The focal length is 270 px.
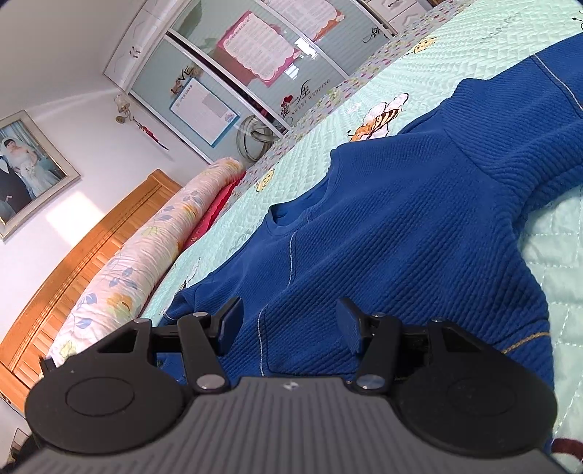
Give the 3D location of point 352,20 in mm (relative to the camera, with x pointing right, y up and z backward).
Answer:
(489, 1832, -1711)

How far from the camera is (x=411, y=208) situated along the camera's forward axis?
0.502 feet

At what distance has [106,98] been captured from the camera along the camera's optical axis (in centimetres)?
197.1

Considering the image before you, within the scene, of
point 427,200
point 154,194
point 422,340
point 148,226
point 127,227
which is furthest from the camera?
point 154,194

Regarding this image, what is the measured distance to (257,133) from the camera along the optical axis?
2.423 meters

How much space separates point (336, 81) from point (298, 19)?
0.664 m

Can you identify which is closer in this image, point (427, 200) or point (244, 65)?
point (427, 200)

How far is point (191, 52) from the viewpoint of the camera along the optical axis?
77.73 inches

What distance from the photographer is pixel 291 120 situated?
2.305 meters

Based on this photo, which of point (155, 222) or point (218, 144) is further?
point (218, 144)

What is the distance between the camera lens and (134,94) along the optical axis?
7.355ft

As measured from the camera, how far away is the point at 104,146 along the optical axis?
1739 millimetres

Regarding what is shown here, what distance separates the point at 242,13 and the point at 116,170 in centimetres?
170.3

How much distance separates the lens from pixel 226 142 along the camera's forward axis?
250.5 cm

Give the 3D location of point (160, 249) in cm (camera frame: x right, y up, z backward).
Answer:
(-52.6, -4.7, -97.9)

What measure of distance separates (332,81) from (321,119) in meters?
1.569

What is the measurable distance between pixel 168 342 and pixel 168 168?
96.34 inches

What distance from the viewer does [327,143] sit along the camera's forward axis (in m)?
0.505

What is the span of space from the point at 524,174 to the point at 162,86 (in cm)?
293.7

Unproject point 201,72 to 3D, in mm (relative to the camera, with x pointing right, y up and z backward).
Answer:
(-861, 1543, -2096)

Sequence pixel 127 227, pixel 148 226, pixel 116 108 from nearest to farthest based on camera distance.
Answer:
pixel 148 226, pixel 127 227, pixel 116 108

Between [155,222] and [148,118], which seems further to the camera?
[148,118]

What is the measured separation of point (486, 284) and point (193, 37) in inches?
109.44
